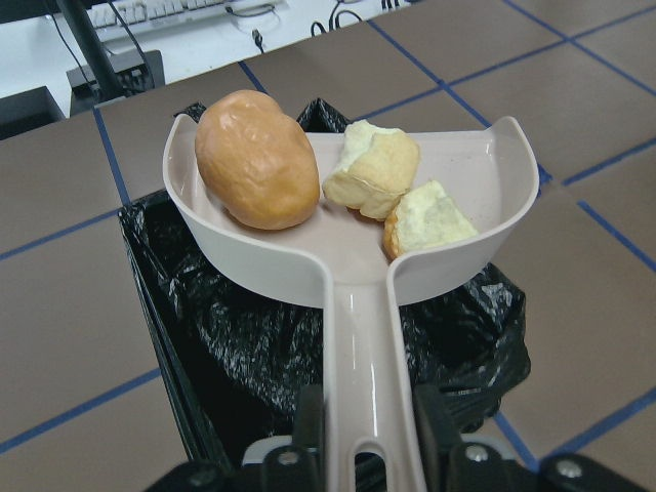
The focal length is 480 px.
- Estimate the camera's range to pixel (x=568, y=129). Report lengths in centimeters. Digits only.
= 63.3
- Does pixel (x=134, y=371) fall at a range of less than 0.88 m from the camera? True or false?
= true
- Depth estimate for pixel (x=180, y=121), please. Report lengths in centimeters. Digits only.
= 25.2
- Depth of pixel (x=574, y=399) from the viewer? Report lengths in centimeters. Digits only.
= 41.9
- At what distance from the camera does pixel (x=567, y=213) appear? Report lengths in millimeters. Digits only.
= 546
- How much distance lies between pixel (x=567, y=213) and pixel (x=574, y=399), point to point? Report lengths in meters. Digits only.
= 0.222
